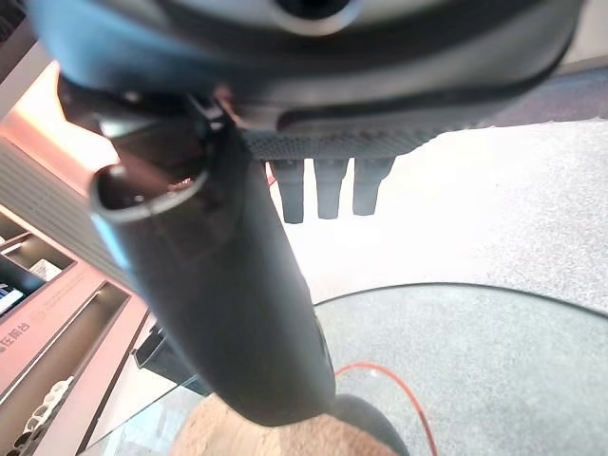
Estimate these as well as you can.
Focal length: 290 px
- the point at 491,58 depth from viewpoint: 1.7in
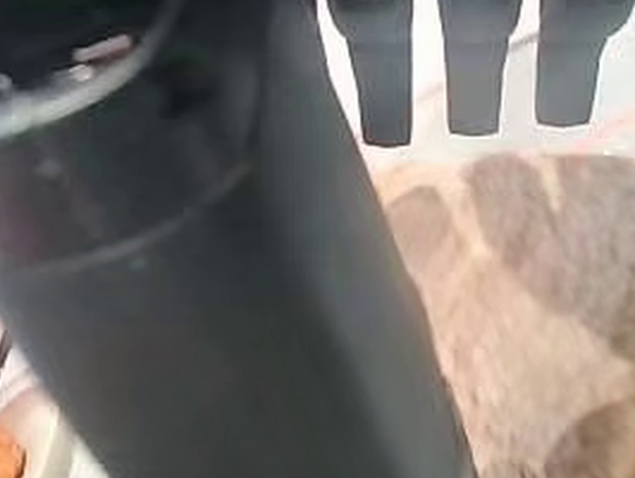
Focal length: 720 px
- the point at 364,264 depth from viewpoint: 2.6in
